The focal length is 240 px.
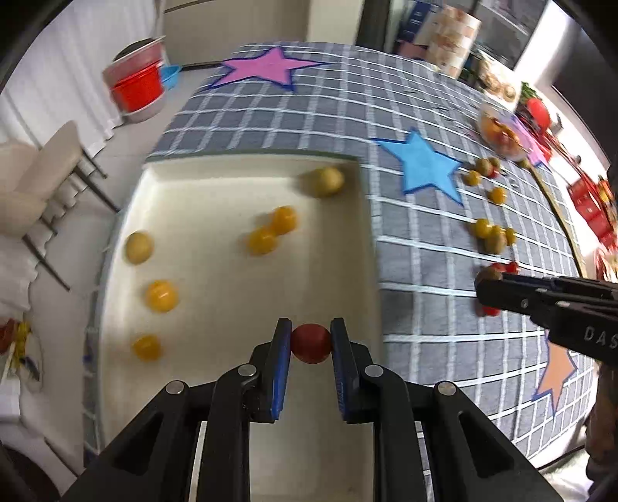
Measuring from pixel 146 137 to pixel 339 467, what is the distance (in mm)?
1530

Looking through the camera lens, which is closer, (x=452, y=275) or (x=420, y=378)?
(x=420, y=378)

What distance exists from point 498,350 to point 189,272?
0.299m

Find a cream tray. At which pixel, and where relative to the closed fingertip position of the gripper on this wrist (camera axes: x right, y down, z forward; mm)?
[216, 305], offset (-71, -3, 37)

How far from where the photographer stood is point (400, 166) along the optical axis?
24.1 centimetres

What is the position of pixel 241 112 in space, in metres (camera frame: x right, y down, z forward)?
(-0.091, -0.198, 0.257)

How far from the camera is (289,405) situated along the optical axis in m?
0.148

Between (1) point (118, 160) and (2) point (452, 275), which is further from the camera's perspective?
(1) point (118, 160)

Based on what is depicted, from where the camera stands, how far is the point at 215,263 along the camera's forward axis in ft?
0.590

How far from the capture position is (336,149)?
0.240 metres

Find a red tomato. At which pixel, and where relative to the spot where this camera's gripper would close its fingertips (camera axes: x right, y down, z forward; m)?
(311, 343), offset (0.000, 0.003, -0.021)

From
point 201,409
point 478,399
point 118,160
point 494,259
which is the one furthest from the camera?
point 118,160

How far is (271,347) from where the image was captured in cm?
9.3

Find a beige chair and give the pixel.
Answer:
[42, 166]

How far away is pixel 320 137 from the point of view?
0.246 m

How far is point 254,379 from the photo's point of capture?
74 mm

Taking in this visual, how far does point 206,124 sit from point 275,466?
0.364m

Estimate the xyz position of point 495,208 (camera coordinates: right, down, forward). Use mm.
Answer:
(241, -72, 237)

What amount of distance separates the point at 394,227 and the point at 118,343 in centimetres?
26.7

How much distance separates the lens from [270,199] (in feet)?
0.678

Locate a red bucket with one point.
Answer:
[136,90]
